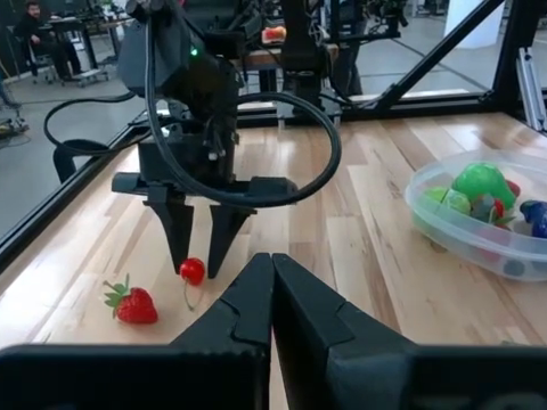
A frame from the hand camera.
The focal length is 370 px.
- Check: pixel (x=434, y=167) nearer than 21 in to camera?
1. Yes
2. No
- 1
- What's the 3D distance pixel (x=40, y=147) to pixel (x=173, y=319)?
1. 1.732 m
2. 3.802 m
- 2
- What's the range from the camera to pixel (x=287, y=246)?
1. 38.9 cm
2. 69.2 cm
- 1
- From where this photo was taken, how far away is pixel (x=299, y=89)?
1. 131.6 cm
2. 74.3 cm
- 2
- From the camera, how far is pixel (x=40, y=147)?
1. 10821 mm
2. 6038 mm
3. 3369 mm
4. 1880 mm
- 3
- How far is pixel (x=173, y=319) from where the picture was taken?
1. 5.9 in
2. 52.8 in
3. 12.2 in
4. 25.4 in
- 3
